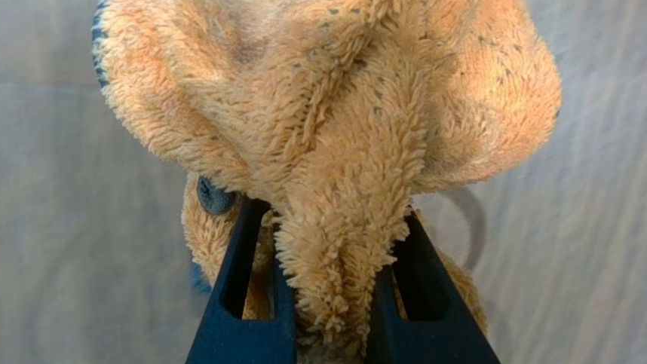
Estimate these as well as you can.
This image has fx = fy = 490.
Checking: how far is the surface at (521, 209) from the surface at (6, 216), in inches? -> 9.6 in.
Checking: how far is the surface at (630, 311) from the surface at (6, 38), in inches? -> 12.3 in.
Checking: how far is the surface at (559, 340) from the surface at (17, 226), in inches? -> 10.7 in.
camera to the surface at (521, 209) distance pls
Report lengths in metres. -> 0.225 m.
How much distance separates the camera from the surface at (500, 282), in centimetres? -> 23.5 cm.
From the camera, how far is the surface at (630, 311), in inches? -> 9.5 in.
